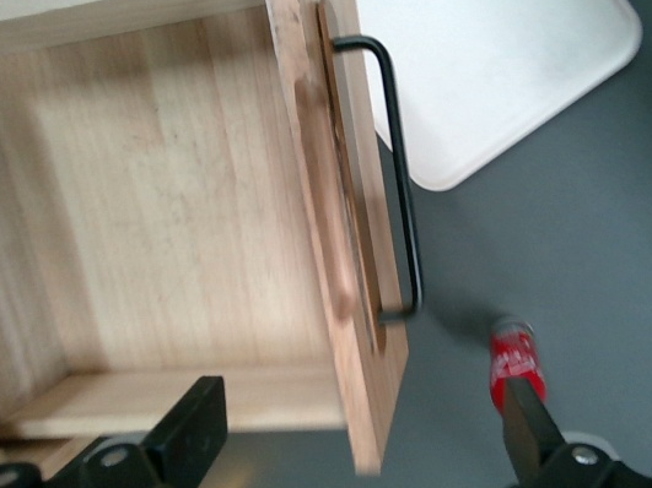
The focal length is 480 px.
Prompt: what is distance of the thin black handle to the camera
(in cm)
Response: 22cm.

Prompt: Alignment to the thin black handle, two components please: lateral and vertical. (in cm)
Response: Left by 1cm / up by 13cm.

